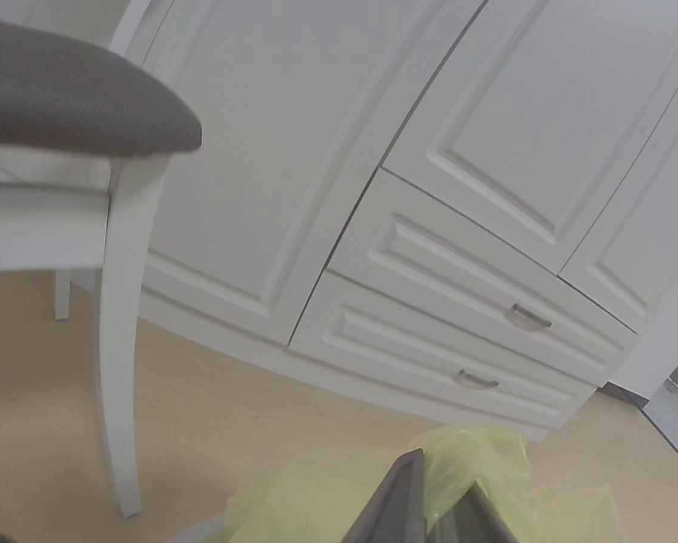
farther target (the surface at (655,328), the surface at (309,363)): The surface at (655,328).
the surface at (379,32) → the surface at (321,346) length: 20.6 in.
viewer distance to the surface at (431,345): 22.7 in.
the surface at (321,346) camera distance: 23.1 in.
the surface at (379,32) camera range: 14.9 in.
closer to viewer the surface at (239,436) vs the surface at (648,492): The surface at (239,436).
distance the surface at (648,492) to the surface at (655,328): 39.7 in.
